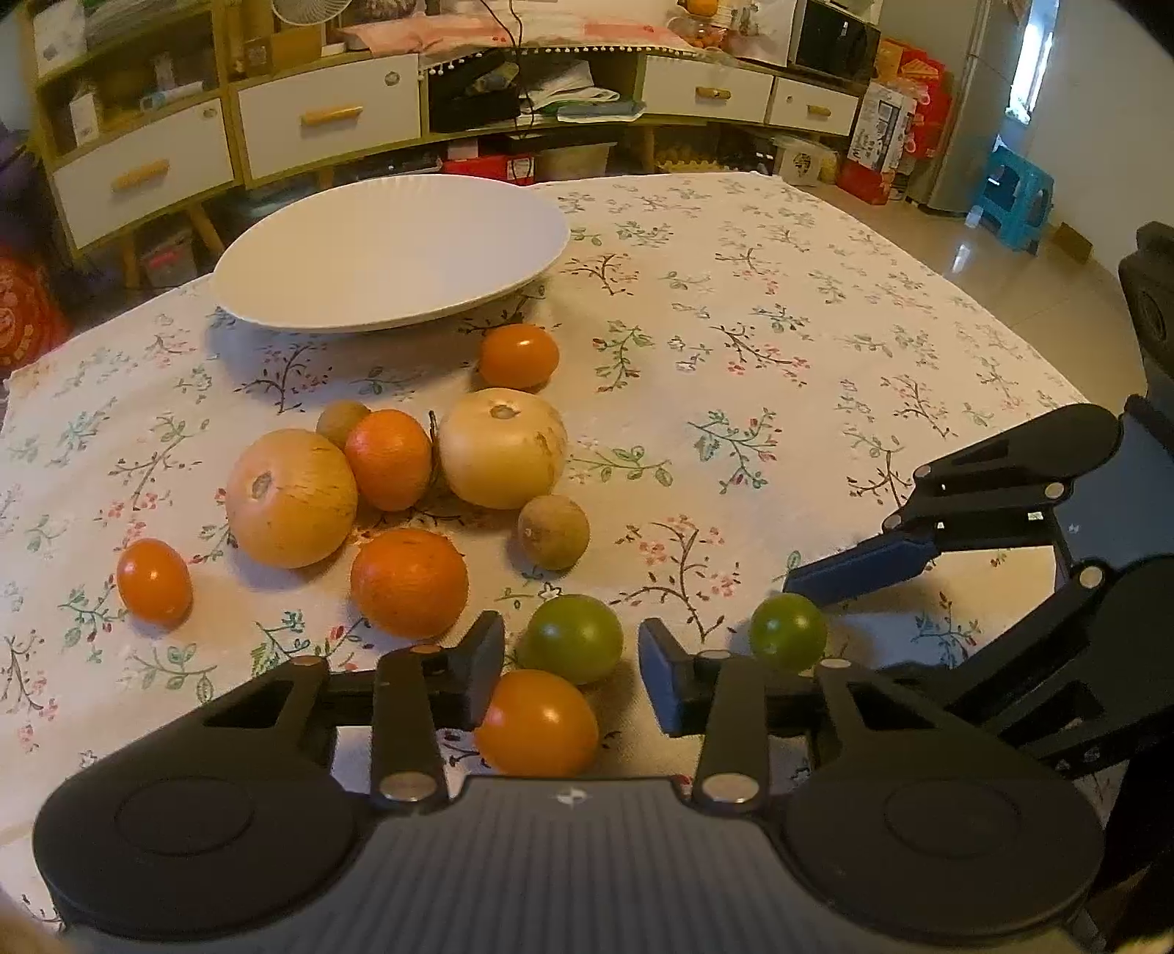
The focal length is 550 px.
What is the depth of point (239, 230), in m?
0.93
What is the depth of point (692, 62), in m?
1.03
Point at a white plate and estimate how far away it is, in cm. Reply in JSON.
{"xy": [401, 249], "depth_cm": 33.2}
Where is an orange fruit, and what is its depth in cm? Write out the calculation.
Location: (409, 577)
Endpoints: (397, 635), (421, 529)
Size in the image = sqrt((421 - 397)^2 + (635 - 529)^2) = 109 px
Physical size ≈ 3.5 cm
Depth = focal length * physical size / size in the image = 550 * 3.5 / 109 = 17.7 cm
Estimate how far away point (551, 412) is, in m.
0.20
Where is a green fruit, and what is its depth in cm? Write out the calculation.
Location: (572, 637)
Endpoints: (529, 623), (621, 653)
Size in the image = sqrt((621 - 529)^2 + (653 - 623)^2) = 97 px
Physical size ≈ 3.0 cm
Depth = focal length * physical size / size in the image = 550 * 3.0 / 97 = 17.0 cm
